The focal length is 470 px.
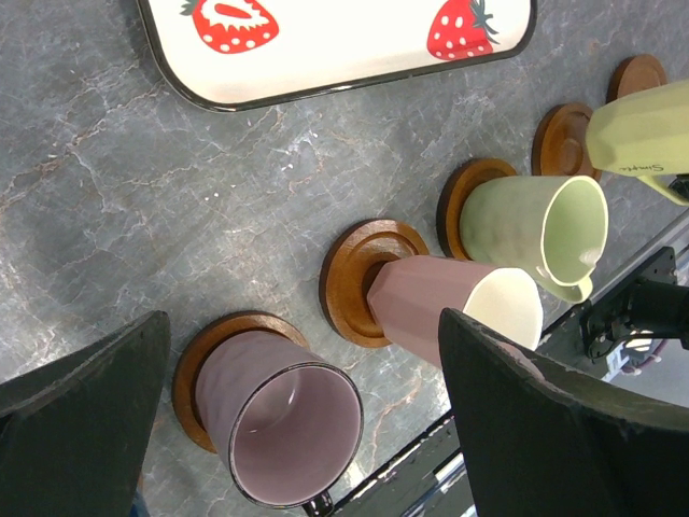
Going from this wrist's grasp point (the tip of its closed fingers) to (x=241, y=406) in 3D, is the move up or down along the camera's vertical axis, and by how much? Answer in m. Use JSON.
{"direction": "down", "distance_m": 0.061}

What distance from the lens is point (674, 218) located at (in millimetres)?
663

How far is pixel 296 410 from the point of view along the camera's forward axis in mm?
344

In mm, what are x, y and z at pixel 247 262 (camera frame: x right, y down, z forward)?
(-72, 3, 337)

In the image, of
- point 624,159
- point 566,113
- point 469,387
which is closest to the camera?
point 469,387

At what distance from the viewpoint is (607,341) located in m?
0.597

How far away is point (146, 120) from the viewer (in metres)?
0.287

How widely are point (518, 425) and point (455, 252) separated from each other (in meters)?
0.344

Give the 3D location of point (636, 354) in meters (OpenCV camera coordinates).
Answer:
(0.388, 0.129, 0.649)

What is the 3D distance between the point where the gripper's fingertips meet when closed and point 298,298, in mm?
217

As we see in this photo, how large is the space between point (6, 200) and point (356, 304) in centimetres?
25.3

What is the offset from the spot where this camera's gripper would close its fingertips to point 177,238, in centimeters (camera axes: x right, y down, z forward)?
(-10.0, -3.2, 15.8)

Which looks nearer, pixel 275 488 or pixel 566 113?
pixel 275 488

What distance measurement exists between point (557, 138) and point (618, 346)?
0.968 feet

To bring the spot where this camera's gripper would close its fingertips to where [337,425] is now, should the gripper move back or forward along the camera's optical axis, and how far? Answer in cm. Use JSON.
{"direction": "forward", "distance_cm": 15.8}

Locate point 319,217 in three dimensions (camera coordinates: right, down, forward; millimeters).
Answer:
(-21, -32, 364)

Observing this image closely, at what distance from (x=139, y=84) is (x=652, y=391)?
0.759 metres

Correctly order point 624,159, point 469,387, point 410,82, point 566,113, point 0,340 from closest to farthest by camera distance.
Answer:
1. point 469,387
2. point 0,340
3. point 410,82
4. point 624,159
5. point 566,113

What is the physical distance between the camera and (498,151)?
1.516ft

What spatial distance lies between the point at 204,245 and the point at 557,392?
271mm

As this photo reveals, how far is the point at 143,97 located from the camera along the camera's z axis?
28.4 cm

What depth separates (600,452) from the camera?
0.070 metres

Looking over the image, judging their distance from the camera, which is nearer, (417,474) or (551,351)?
(417,474)

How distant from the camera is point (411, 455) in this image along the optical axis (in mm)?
455

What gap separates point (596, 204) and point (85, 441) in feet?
1.342

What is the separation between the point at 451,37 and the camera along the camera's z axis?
40.7cm

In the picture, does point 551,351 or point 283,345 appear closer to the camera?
point 283,345
